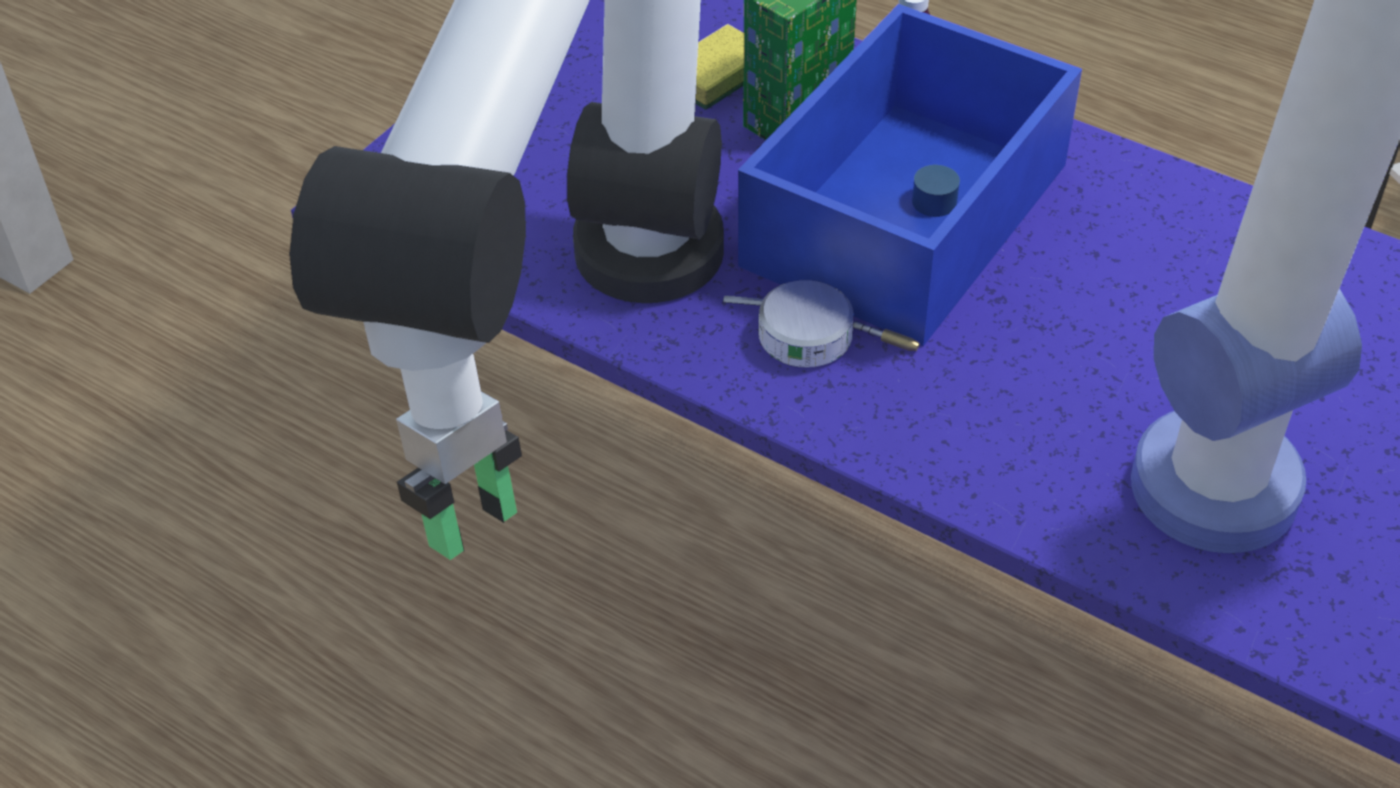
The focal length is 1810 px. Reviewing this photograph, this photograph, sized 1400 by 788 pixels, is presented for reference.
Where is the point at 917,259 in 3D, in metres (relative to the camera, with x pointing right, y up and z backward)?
(0.190, 0.118, -1.581)

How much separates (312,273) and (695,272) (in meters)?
0.604

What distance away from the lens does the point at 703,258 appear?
1684 millimetres

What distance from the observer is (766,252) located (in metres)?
1.689

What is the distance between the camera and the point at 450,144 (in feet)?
3.785

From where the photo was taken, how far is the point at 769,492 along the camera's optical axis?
243.9 cm

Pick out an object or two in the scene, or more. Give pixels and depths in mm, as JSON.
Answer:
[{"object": "plug", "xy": [889, 337], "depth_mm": 1645}]

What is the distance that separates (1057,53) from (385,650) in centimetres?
157.6

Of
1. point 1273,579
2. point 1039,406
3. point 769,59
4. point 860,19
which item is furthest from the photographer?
point 860,19

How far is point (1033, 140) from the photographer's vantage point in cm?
168.7

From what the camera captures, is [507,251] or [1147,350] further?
[1147,350]

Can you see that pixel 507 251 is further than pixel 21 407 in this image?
No

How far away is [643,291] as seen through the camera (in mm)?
1677

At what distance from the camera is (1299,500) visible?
1480mm

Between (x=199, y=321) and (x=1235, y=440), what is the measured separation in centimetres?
171.5

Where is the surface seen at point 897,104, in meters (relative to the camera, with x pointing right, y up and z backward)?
(0.205, 0.301, -1.879)

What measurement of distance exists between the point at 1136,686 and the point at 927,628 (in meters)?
0.264

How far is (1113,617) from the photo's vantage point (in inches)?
57.68
